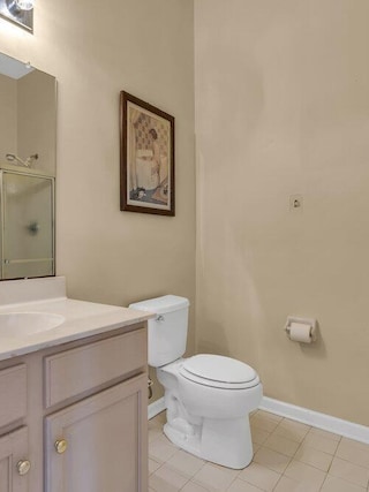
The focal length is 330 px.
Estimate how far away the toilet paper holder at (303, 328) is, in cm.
187.7
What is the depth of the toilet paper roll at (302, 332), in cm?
185.4
